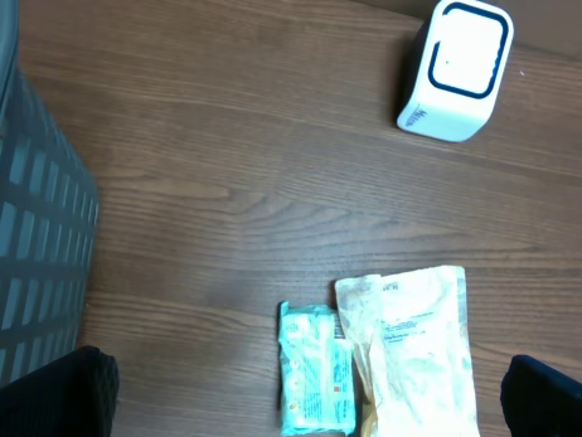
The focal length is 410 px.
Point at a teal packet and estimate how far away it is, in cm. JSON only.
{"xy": [318, 398], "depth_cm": 38.9}
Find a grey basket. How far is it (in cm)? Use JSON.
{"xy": [0, 193], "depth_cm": 18.3}
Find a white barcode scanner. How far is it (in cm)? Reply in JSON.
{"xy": [462, 42], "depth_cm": 41.4}
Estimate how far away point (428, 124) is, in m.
0.45
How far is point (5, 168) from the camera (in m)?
0.18
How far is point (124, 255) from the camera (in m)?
0.40
